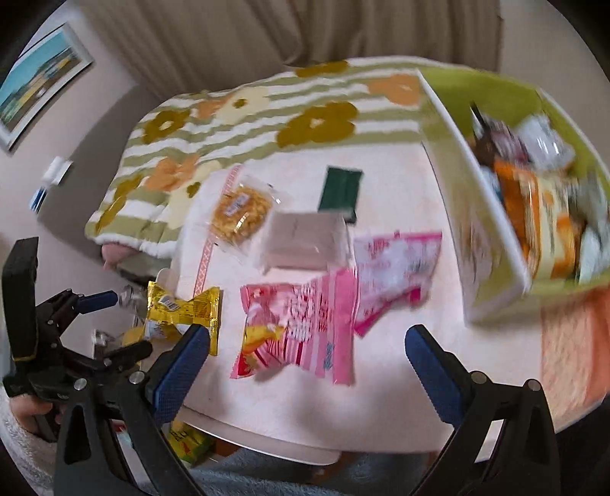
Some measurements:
Operator: How far away from the viewer does the counter at (290,405) sit, in metres?
Robot: 0.213
Operator: Can you tell me which is farther away, the dark green packet at (341,189) or the floral striped blanket at (244,126)?
Robot: floral striped blanket
Operator: How far into the scene is the pink striped snack bag at (301,332), counting from the camera, in metres?
Robot: 0.192
Operator: Which has more distance from the camera: the pale flat box at (305,244) or the green bin at (495,213)?
Robot: pale flat box
Operator: Compute the depth of the point at (485,269) in camera coordinates. Measure in metres.
Robot: 0.155
Operator: is the point at (222,118) nearer to camera compared to the point at (339,156)
Return a boolean.
Robot: false
